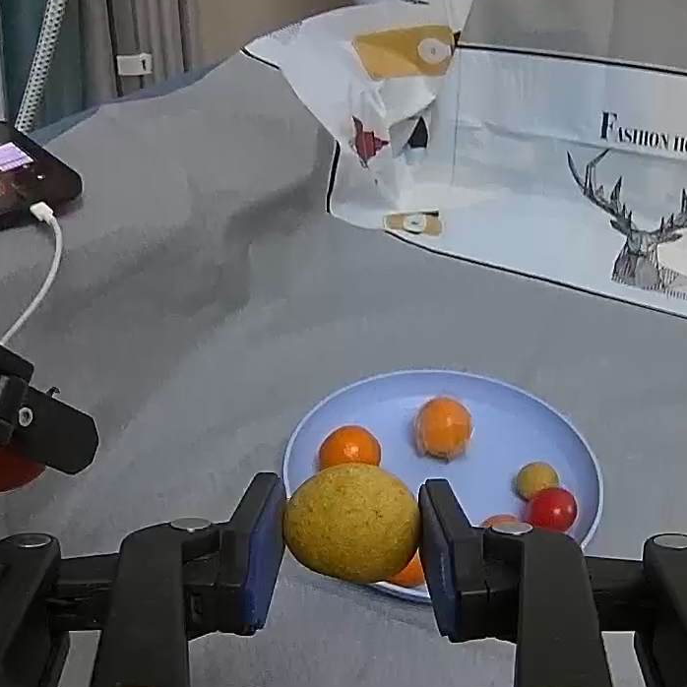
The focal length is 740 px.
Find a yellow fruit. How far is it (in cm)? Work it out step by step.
Position in the image: (352, 521)
Edges: (337, 578), (369, 464)
Size in pixels = √((369 - 337)² + (578 - 464)²) = 118 px
True size ≈ 2.1 cm
Depth = focal length × true size / size in pixels = 740 × 2.1 / 118 = 13.2 cm
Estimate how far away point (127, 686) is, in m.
0.060
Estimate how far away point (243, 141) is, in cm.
59.7
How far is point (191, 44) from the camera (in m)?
1.163
